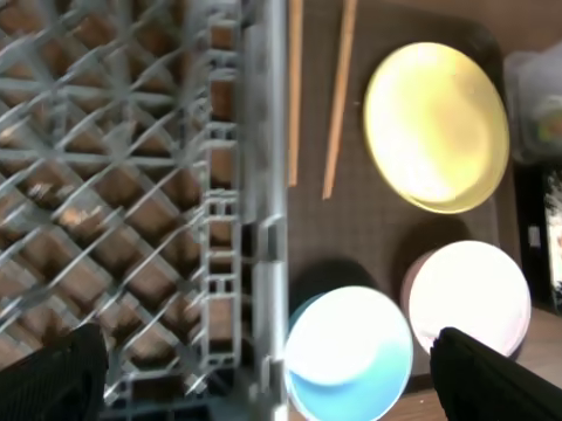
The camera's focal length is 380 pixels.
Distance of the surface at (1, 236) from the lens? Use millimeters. 281 millimeters
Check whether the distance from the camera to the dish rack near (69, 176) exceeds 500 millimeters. No
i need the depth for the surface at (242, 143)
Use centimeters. 32.1 centimeters
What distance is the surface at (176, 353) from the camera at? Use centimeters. 31.5 centimeters
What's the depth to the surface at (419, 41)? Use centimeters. 43.0 centimeters
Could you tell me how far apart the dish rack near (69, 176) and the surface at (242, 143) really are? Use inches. 5.5 inches
